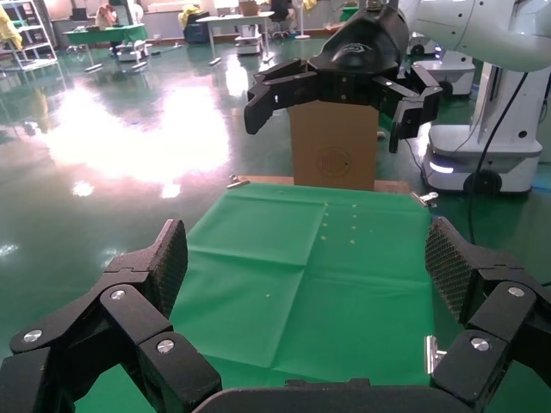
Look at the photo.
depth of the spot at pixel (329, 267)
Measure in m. about 0.823m
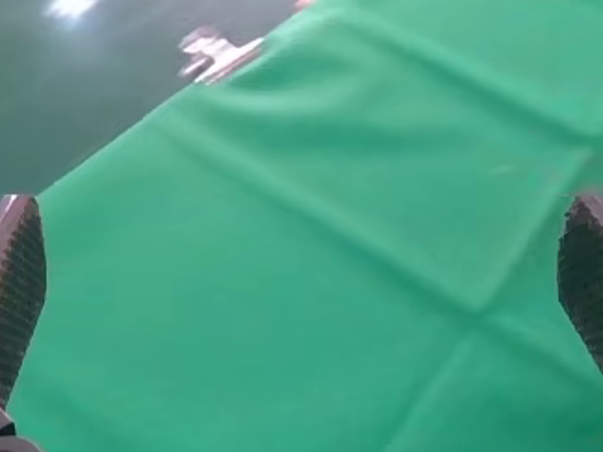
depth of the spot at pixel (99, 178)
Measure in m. about 0.645m
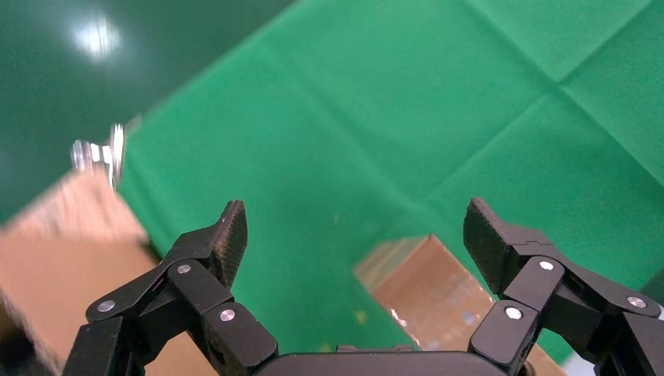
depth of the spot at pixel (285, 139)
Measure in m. about 0.457m
